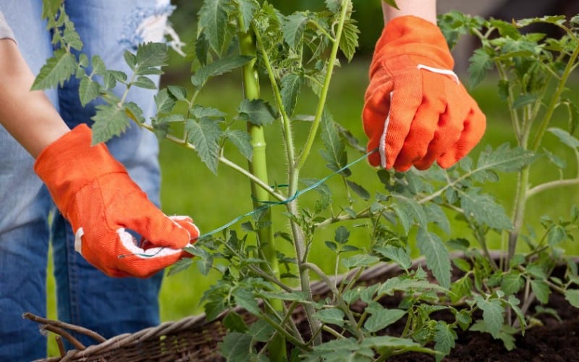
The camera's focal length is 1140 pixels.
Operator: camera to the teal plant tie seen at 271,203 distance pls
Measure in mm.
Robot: 1458 mm or so.
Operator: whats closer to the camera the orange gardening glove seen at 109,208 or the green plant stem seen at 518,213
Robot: The orange gardening glove is in front.
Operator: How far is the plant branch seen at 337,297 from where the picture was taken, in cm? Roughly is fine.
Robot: Somewhere near 138 cm.
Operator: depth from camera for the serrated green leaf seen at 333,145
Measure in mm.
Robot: 1480 mm or so.
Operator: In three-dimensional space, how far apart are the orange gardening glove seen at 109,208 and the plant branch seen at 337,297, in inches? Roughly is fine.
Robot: Looks like 12 in.
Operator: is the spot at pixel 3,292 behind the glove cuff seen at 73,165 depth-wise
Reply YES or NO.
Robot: YES
